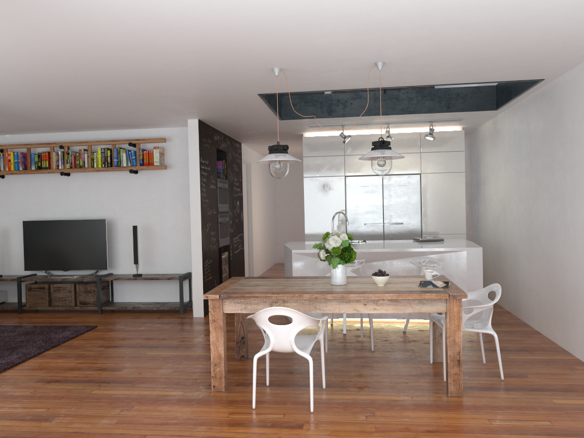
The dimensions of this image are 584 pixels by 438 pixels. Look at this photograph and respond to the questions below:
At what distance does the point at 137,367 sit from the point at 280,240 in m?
8.15

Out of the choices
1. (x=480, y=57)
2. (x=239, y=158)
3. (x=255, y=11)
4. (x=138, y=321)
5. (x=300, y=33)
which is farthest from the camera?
(x=239, y=158)

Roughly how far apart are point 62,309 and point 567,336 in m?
6.07

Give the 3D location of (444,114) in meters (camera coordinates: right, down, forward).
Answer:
(1.96, -1.34, 6.49)

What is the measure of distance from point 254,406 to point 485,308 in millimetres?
1881

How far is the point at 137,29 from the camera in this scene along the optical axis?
3.17m

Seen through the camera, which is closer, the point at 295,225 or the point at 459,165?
the point at 459,165

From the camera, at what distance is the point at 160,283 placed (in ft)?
23.1

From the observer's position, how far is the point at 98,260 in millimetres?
6948

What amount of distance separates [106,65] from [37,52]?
505mm

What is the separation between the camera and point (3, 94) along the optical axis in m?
4.80

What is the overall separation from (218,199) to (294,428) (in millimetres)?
4476

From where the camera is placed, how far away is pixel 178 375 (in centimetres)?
418

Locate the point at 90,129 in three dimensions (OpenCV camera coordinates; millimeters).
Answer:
(-2763, -1231, 6931)

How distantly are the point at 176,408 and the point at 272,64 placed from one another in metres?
2.67

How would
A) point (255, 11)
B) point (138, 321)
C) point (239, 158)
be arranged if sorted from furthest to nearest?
1. point (239, 158)
2. point (138, 321)
3. point (255, 11)

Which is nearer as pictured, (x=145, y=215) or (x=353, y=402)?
(x=353, y=402)

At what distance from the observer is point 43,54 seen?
3623 millimetres

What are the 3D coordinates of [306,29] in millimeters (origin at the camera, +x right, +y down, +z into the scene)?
(93, -1216, 3243)

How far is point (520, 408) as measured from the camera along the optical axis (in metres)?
3.34

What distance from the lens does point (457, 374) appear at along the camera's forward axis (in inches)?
141

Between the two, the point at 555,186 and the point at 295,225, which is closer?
the point at 555,186

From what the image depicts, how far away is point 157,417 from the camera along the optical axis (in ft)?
11.0
